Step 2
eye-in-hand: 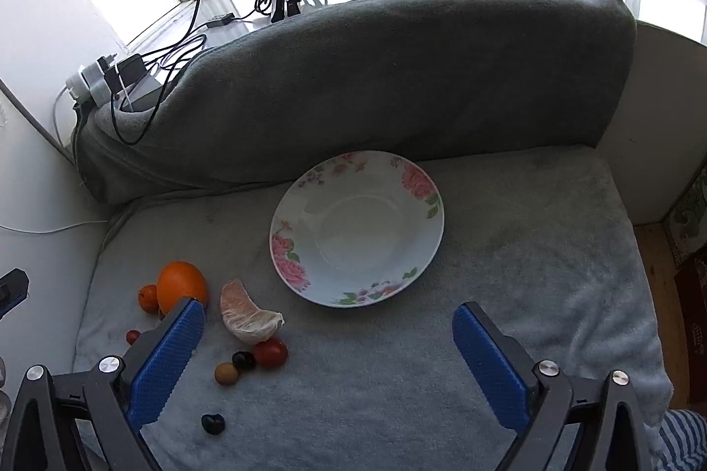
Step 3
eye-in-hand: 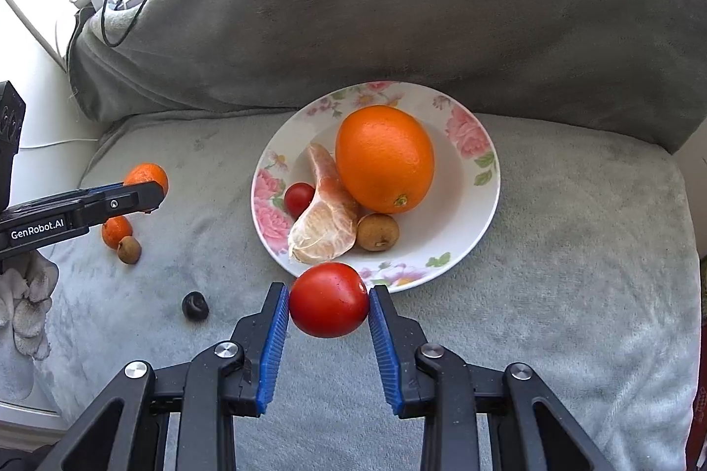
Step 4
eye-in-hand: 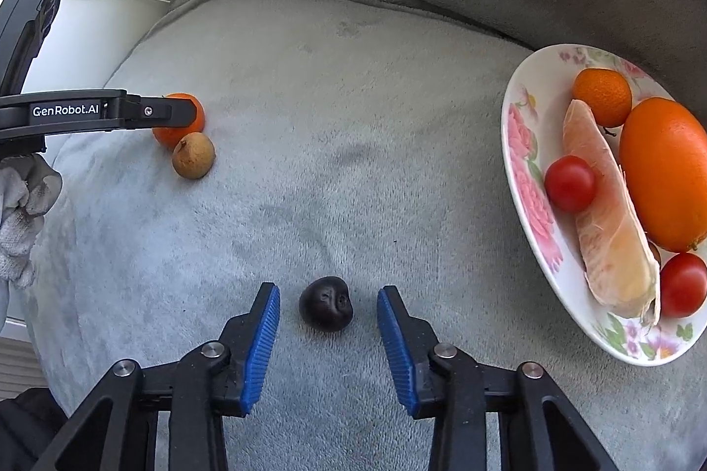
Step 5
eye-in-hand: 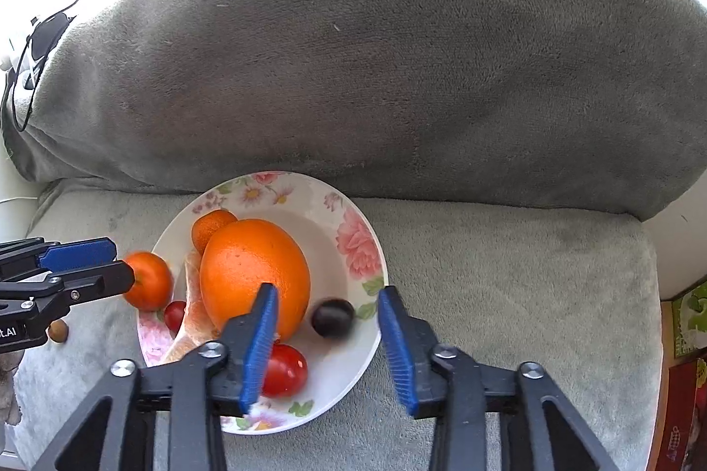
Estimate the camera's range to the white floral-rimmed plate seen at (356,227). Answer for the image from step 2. About 32.1 centimetres from the camera.
